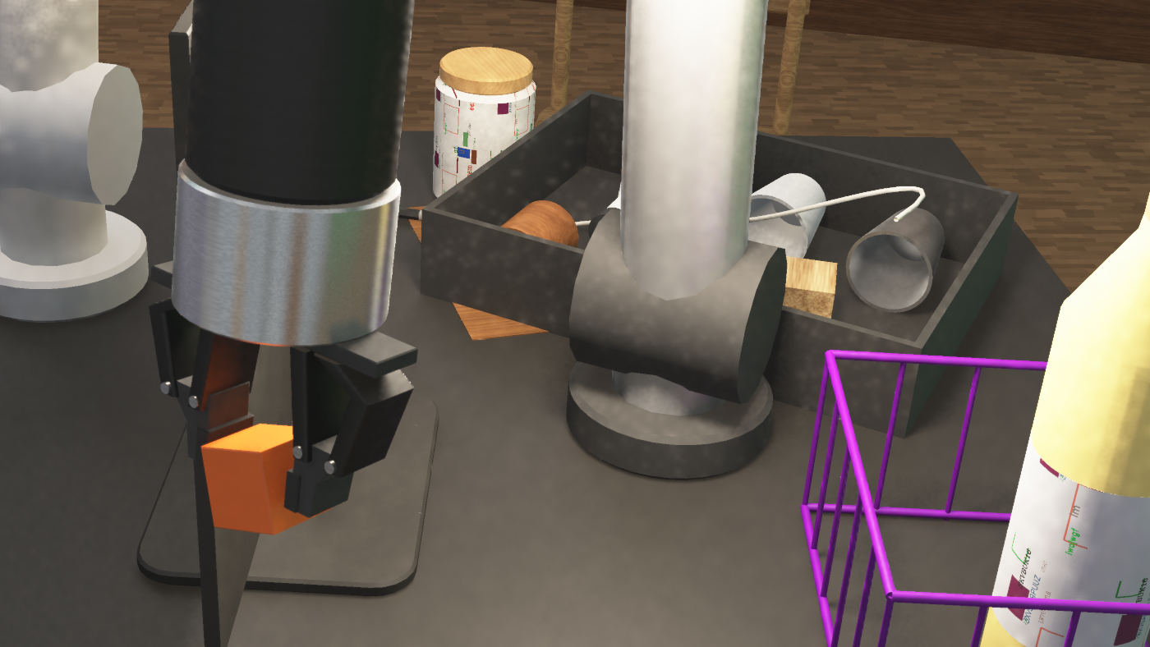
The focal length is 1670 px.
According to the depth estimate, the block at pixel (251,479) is 2 ft from the camera.
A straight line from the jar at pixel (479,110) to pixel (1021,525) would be 2 ft long.
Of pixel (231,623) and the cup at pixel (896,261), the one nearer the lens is pixel (231,623).
